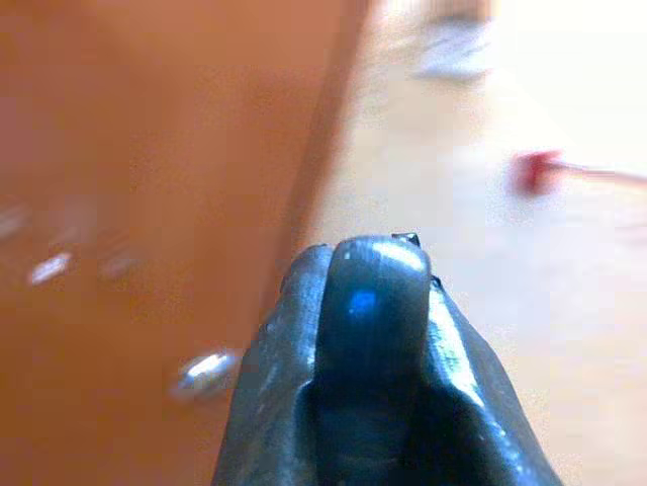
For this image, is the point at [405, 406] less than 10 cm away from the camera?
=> Yes
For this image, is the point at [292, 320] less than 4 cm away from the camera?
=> No
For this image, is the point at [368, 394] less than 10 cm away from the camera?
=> Yes
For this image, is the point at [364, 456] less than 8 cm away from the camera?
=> Yes
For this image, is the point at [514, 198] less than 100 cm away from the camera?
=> Yes
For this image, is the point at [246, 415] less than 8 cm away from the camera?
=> Yes
